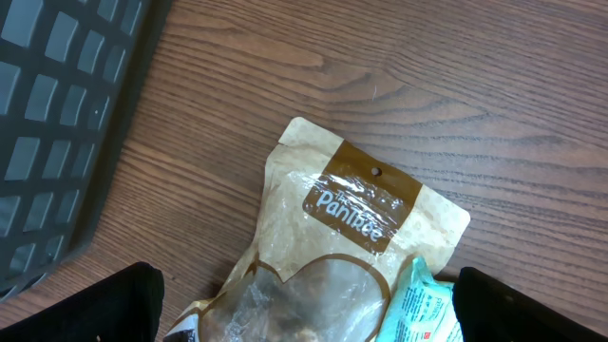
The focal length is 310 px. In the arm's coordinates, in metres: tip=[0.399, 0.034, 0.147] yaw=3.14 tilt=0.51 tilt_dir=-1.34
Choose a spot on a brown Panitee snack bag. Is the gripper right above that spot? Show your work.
Brown Panitee snack bag: at (351, 218)
Where the gripper would land: (326, 226)
Offset right in the image ≈ 0.018 m
Offset up in the image ≈ 0.005 m
Image right, in the arm's axes = (cos(yaw), sin(yaw)) = (cos(3.14), sin(3.14)) = (-1.000, 0.002)
Image up, in the arm's axes = (-sin(yaw), cos(yaw)) = (-0.002, -1.000)
Move = offset right × image right + offset up × image up = 0.018 × (-1.000, 0.002) + 0.005 × (-0.002, -1.000) = (-0.018, -0.005) m
New position = tip + move = (0.399, 0.034) + (-0.018, -0.005) = (0.381, 0.029) m
Distance to move = √((-0.018)² + (-0.005)²) = 0.019 m
Lined up (within 0.02 m)? 0.019 < 0.02, so yes
